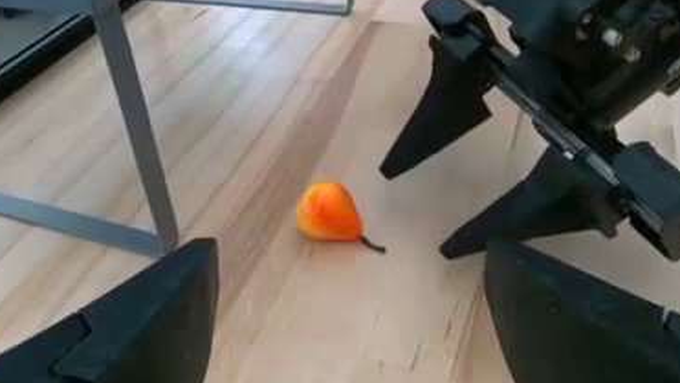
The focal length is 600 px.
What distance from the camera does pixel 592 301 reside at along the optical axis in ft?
0.26

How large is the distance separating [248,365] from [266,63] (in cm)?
27.8

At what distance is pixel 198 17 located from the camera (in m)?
0.55

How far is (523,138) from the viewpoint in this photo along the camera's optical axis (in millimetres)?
384

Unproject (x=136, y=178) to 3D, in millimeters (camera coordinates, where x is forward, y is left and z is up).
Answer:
(373, 131, 8)

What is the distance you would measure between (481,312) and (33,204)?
0.27 meters

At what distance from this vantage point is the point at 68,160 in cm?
39.3

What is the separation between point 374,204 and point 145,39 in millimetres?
306

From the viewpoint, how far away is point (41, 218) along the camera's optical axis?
346mm

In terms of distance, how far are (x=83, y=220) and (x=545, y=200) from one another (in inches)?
10.01

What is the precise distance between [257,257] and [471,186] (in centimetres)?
13.2

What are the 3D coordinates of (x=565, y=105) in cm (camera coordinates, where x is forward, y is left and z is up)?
(28.3, -10.5, 4.1)

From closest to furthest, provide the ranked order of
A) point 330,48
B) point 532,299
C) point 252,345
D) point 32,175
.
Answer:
point 532,299 → point 252,345 → point 32,175 → point 330,48

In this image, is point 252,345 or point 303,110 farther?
point 303,110

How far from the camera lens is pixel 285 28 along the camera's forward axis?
52.5 centimetres

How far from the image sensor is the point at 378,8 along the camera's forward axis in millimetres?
542

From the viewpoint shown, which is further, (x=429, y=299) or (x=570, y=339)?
(x=429, y=299)

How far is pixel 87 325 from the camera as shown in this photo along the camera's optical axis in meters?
0.07

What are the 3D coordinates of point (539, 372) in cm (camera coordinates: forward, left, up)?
(9.0, -2.9, -2.7)

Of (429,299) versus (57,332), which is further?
(429,299)

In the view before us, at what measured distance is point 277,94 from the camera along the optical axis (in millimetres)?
442

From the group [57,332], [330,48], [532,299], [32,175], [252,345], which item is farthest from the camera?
[330,48]

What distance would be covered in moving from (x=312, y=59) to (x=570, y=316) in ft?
1.38
